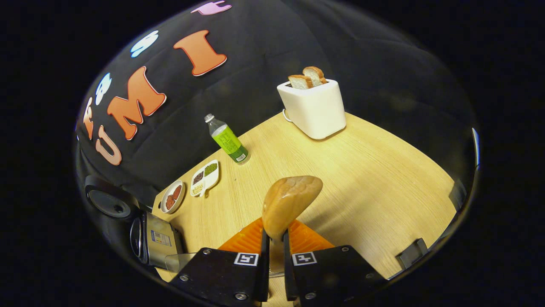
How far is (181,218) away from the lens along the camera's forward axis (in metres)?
0.373

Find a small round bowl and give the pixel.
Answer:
(172, 197)

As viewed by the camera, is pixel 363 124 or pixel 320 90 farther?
pixel 363 124

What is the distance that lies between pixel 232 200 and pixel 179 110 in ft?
1.655

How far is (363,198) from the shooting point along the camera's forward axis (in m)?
0.200

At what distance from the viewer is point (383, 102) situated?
402 mm

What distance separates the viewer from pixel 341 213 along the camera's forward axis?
7.95 inches

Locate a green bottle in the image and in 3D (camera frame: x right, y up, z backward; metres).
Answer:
[228, 140], at (-0.138, 0.051, -0.386)

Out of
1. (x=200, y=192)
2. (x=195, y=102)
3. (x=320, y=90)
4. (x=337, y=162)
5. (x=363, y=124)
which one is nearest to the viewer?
(x=320, y=90)

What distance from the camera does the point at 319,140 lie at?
37.1cm

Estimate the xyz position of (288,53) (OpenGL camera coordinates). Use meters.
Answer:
(0.065, 0.532, -0.452)

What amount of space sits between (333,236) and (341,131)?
310 millimetres

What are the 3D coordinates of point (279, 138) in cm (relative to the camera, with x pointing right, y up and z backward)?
(1.8, 7.0, -46.7)

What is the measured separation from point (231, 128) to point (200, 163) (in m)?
0.258

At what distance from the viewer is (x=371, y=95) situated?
1.443 feet

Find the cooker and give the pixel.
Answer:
[149, 241]

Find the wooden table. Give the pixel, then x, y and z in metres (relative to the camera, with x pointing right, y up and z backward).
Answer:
(375, 178), at (0.202, -0.052, -0.213)

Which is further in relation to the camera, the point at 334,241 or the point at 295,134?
the point at 295,134

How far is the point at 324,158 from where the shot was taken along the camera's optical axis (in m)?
0.317

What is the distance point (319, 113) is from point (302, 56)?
45.9 centimetres

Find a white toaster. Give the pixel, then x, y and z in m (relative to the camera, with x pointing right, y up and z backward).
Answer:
(312, 106), at (0.087, 0.126, -0.280)

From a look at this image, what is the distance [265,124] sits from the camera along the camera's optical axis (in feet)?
1.981
